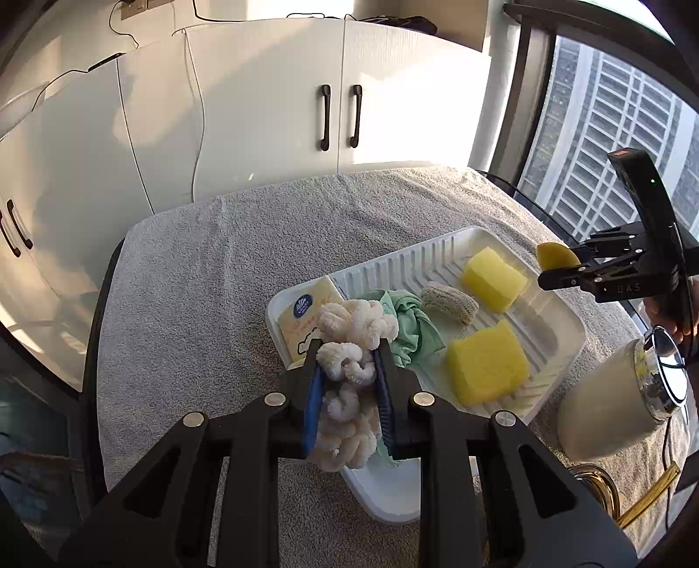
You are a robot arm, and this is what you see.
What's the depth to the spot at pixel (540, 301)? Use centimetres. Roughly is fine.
Approximately 25 centimetres.
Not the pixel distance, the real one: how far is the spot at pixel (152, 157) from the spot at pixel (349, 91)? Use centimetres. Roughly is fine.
Roughly 37 centimetres in a straight line.
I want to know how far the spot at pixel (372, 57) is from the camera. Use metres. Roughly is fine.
It's roughly 0.37 metres from the lens.
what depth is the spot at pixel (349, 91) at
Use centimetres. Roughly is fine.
Maybe 41 centimetres.
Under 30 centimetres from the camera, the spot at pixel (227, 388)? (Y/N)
Y
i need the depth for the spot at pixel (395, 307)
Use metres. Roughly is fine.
Roughly 0.20 metres.
